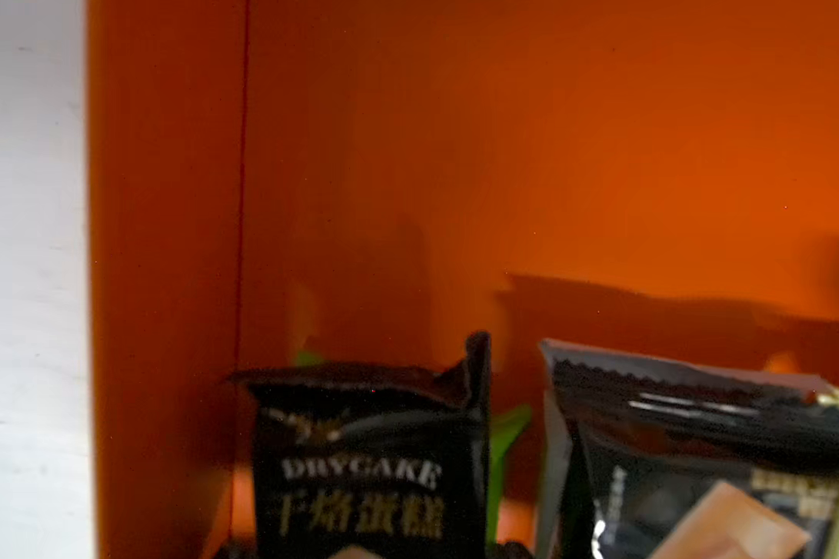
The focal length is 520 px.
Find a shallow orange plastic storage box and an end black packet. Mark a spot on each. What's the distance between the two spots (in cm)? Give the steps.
Shallow orange plastic storage box: pixel (676, 89), depth ≈ 10.4 cm
End black packet: pixel (368, 438), depth ≈ 8.6 cm
Offset in the image plane ≈ 8.6 cm
Depth offset = 10.4 - 8.6 = 1.8 cm
Total distance = sqrt(offset in the image plane^2 + depth offset^2) = sqrt(8.6^2 + 1.8^2) = 8.8 cm
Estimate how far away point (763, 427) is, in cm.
9.2
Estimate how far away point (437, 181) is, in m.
0.113
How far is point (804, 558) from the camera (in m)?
0.090
